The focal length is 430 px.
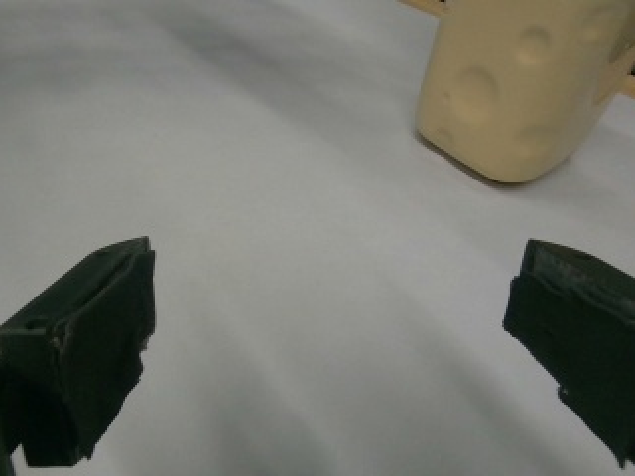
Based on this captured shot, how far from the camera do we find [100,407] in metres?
0.067

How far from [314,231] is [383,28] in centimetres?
27.3

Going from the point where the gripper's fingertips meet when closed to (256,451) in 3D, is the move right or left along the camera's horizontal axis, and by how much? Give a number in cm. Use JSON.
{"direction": "left", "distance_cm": 2.2}

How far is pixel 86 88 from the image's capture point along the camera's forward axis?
29.0 centimetres

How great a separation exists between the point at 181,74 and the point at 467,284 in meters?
0.249

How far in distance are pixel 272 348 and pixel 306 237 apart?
0.063 m

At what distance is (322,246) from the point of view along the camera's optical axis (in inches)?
8.21

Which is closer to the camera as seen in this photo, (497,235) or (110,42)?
(497,235)

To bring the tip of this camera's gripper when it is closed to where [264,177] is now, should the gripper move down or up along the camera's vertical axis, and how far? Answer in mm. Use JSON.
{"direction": "up", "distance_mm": 40}

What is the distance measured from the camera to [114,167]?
0.235 metres

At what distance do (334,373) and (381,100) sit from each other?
0.699ft

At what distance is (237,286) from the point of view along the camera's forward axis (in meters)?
0.188

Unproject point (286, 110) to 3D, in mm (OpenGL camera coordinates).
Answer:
(-21, 87, -291)

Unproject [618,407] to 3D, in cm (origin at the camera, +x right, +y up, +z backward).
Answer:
(4.8, -2.7, -7.1)

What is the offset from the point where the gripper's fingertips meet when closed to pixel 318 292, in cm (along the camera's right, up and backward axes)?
(-0.1, -1.7, -7.7)

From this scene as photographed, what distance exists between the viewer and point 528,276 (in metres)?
0.089

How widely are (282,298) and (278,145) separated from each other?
0.369 ft

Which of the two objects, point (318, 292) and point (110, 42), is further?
point (110, 42)

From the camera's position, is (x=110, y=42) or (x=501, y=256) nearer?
(x=501, y=256)

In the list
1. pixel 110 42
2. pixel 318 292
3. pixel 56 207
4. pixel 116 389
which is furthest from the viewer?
pixel 110 42

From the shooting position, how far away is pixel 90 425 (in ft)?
0.212

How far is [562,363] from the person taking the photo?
0.271 feet

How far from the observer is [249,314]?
0.179 meters

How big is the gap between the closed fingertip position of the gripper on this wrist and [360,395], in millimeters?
71

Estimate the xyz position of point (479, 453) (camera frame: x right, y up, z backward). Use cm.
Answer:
(5.5, -7.3, -15.0)

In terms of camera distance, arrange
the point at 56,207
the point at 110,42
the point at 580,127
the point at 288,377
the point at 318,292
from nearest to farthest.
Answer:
the point at 288,377 < the point at 318,292 < the point at 56,207 < the point at 580,127 < the point at 110,42

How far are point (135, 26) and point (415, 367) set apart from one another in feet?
1.195
